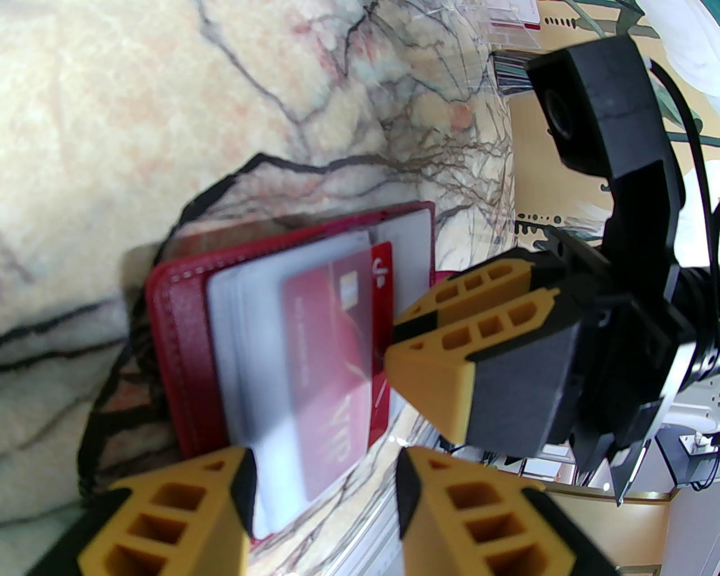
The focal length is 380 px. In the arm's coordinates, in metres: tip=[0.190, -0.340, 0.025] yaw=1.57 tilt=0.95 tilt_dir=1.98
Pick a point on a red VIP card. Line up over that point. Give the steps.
Red VIP card: at (331, 305)
Spot straight below the gripper: (274, 435)
Error right in the image ≈ 0.023 m
Error up in the image ≈ 0.035 m
Image right, in the arm's axes = (cos(yaw), sin(yaw)) = (cos(1.57), sin(1.57)) = (0.001, 1.000)
Image up, in the arm's axes = (-sin(yaw), cos(yaw)) = (-1.000, 0.001)
Move = error right · image right + error up · image up = 0.023 · (0.001, 1.000) + 0.035 · (-1.000, 0.001) = (-0.035, 0.023) m
Target = tip + move = (0.190, -0.340) + (-0.035, 0.023) = (0.155, -0.317) m
Length of the move = √((-0.035)² + 0.023²) = 0.042 m
Lined up to begin with (within 0.02 m)? 0.042 ≥ 0.02, so no
